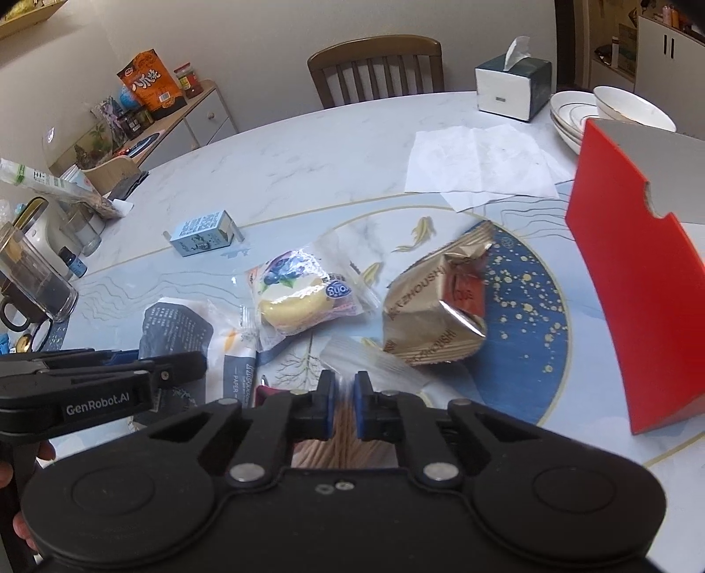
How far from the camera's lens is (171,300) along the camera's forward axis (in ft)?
0.722

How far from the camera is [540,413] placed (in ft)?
0.565

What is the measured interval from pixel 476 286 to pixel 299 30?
1120mm

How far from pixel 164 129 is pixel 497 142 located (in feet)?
2.764

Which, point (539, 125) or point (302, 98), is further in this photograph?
point (302, 98)

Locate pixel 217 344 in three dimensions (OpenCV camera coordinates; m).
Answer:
(-0.095, 0.032, 0.230)

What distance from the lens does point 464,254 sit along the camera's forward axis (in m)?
0.187

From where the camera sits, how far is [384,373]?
215 millimetres

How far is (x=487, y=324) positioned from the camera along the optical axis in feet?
0.716

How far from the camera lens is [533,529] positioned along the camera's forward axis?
37 millimetres

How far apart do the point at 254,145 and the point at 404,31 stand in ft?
2.603

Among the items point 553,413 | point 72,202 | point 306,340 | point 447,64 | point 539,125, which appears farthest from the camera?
point 447,64

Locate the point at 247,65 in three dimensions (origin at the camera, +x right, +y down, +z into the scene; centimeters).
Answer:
(-34.8, -84.2, 91.3)

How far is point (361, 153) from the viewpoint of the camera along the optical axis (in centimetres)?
39.2

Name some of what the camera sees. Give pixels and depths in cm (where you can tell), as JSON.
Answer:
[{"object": "glass jar", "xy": [35, 277]}, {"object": "blueberry bun packet", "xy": [300, 295], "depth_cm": 22.1}, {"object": "open red box", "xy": [630, 286]}, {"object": "crumpled gold foil packet", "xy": [431, 317], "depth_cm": 17.6}, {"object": "small blue-grey carton", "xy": [203, 233], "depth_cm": 32.6}]

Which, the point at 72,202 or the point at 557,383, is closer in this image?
the point at 557,383

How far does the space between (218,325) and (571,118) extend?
45.3cm

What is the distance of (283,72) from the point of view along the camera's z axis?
94.8cm
